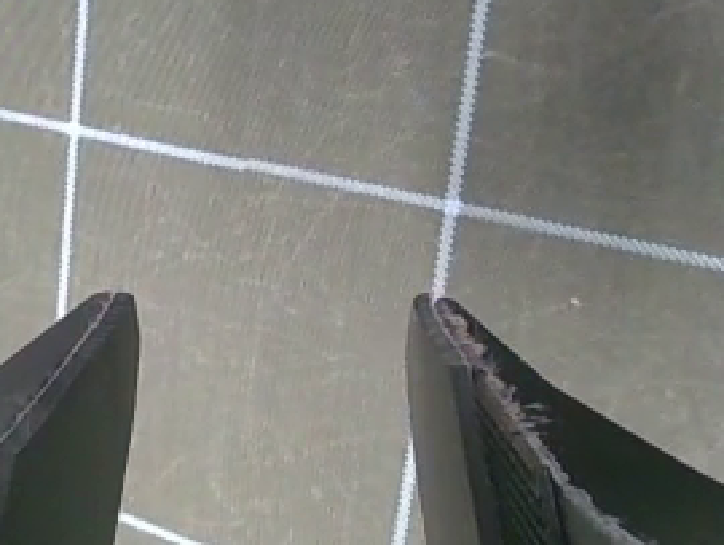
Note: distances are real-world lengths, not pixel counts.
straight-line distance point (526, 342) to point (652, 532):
6.8 inches
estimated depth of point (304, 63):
9.9 inches
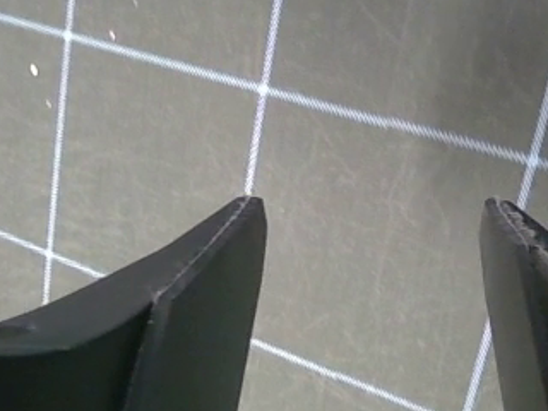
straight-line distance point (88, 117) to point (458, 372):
7.7 inches
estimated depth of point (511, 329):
4.8 inches
